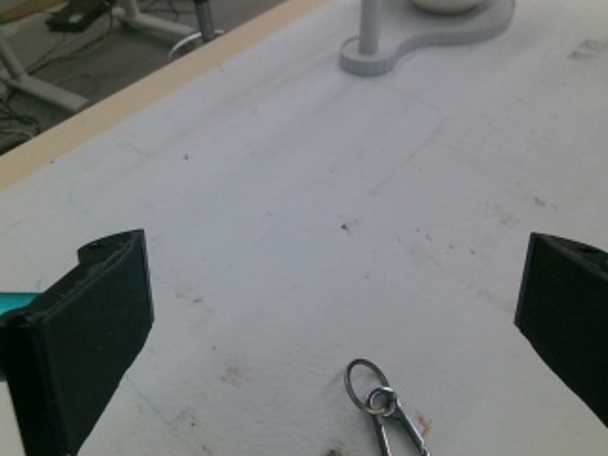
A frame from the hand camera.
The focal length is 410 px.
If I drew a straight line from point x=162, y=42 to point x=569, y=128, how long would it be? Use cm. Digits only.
182.6
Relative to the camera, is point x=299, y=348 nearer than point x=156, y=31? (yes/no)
Yes.
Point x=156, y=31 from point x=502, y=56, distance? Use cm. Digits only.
177.5
